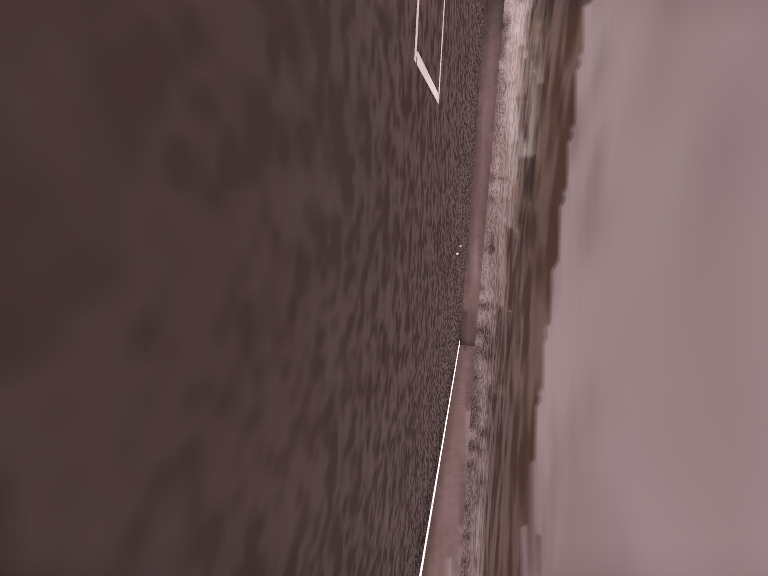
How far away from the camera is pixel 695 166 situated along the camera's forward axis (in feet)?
0.160

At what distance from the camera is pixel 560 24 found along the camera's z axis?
0.545 feet

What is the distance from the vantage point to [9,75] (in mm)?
97

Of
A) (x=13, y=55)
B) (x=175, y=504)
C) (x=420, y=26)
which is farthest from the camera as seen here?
(x=420, y=26)

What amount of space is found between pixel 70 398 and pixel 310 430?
199 mm

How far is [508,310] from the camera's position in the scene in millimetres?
306

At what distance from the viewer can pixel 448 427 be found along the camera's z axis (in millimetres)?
2413

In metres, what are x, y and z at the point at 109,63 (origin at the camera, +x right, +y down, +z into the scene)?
(-0.072, -0.059, 0.122)

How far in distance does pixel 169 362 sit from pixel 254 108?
0.111 metres

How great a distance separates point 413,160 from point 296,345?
0.429 metres

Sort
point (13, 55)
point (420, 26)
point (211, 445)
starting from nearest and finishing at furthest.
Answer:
point (13, 55) → point (211, 445) → point (420, 26)

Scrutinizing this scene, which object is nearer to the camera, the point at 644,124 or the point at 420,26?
the point at 644,124

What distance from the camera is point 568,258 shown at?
0.115 meters

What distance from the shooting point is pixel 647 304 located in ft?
0.194

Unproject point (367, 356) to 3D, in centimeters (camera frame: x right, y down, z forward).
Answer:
(-1.6, 6.7, 45.3)

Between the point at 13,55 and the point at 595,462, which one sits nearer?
the point at 595,462

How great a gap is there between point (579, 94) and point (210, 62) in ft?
0.407

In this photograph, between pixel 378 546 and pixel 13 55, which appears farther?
pixel 378 546

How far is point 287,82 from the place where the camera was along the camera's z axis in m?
0.227

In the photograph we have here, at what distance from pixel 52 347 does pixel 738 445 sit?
0.431 feet

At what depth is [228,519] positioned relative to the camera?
20.5cm

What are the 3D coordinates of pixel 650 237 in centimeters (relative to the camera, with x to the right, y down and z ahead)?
(3.4, -0.7, 6.0)

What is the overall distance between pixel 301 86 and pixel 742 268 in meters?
0.242
